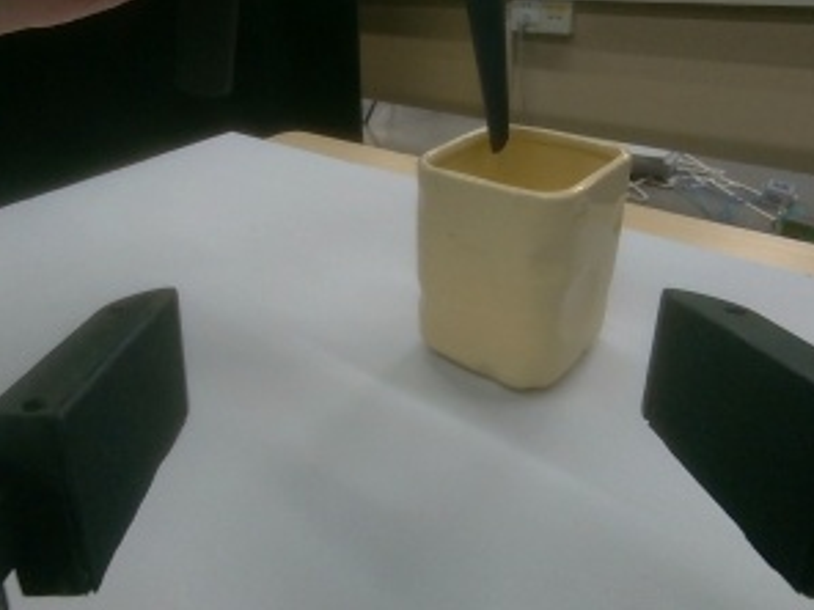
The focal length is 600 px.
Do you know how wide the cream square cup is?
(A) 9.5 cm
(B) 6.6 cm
(A) 9.5 cm
